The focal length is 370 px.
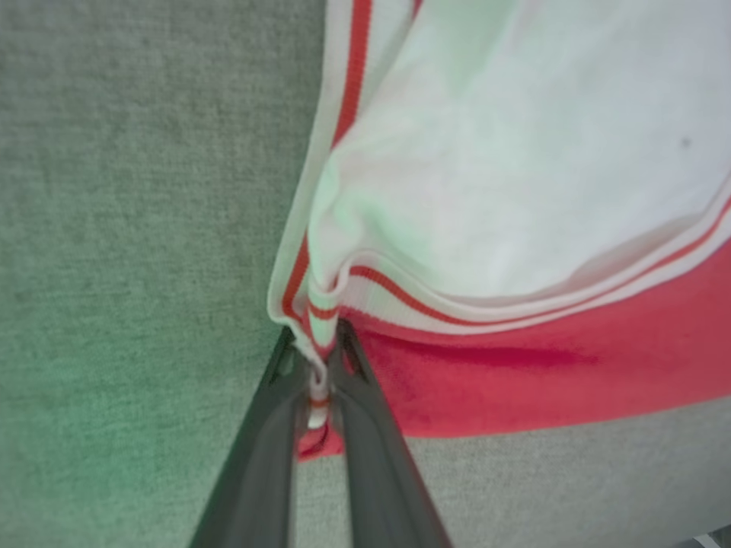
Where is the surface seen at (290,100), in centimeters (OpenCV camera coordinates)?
(-1.7, -3.9, 8.1)

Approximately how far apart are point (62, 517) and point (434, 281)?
129 mm

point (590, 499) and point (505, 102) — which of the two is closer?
point (505, 102)

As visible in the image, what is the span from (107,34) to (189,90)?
0.019 m

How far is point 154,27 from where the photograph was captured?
0.224 feet

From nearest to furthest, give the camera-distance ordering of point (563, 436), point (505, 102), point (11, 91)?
1. point (11, 91)
2. point (505, 102)
3. point (563, 436)

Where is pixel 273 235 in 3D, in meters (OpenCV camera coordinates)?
(-0.022, -0.009, 0.088)

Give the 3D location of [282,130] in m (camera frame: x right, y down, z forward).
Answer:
(-0.019, -0.033, 0.082)

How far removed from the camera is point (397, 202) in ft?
0.309

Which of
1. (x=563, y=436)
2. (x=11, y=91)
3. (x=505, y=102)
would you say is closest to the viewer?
(x=11, y=91)

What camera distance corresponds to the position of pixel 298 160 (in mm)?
85

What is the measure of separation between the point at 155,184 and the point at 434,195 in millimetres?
67

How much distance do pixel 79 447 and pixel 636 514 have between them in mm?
228

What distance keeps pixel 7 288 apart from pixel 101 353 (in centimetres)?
2.6

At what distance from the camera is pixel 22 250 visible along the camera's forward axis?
73mm

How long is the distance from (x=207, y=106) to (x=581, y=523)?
8.47 inches

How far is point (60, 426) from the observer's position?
0.088 m

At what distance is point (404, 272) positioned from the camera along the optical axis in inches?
4.01

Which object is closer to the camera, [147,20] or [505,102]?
[147,20]

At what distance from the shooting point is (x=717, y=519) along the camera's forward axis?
8.30 inches

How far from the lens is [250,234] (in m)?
0.086

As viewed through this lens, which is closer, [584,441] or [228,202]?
[228,202]

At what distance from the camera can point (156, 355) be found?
8.9cm
